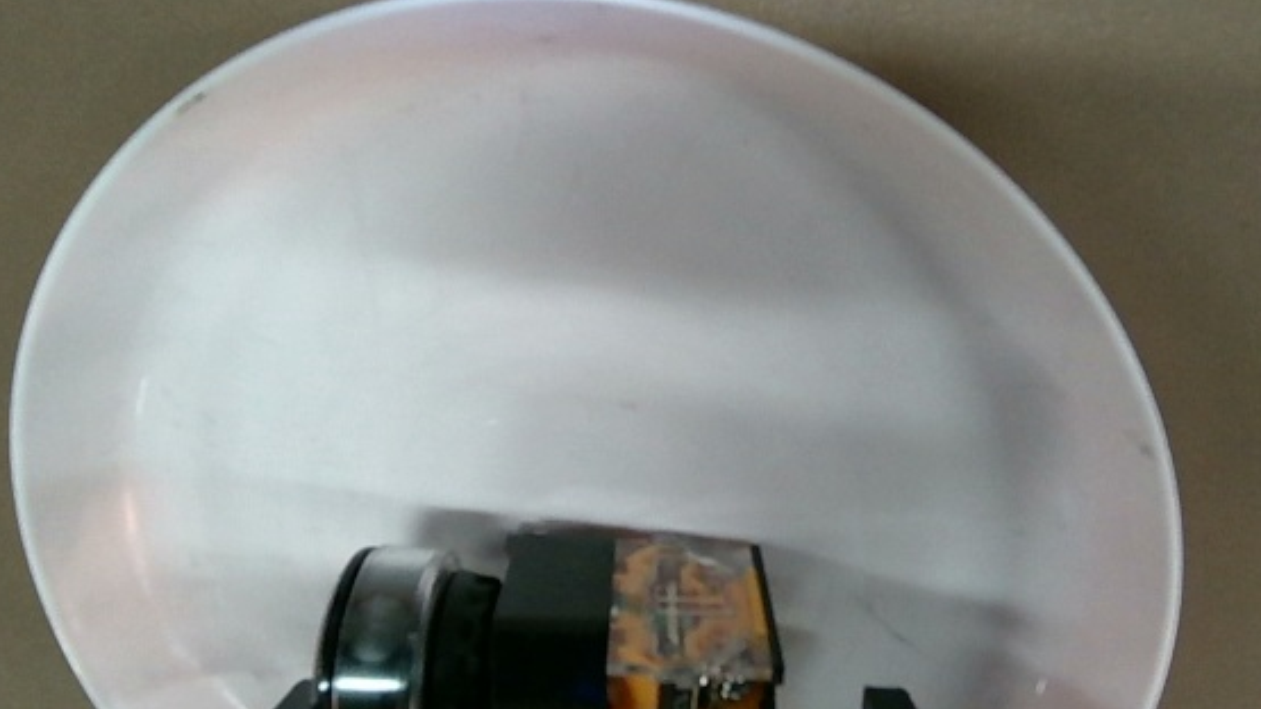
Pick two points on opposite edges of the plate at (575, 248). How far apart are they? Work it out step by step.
Actual size ≈ 17.6 cm
Opposite edges: (12, 456), (1171, 456)
Size in the image = 1171 − 12 = 1159 px
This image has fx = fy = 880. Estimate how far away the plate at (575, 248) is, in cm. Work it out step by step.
Distance = focal length × actual size ÷ size in the image = 880 × 17.6 ÷ 1159 = 13.4 cm
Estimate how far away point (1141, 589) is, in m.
0.13
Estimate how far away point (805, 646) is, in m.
0.15
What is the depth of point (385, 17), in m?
0.11
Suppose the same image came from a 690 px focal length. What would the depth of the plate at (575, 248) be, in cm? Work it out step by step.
Distance = focal length × actual size ÷ size in the image = 690 × 17.6 ÷ 1159 = 10.5 cm
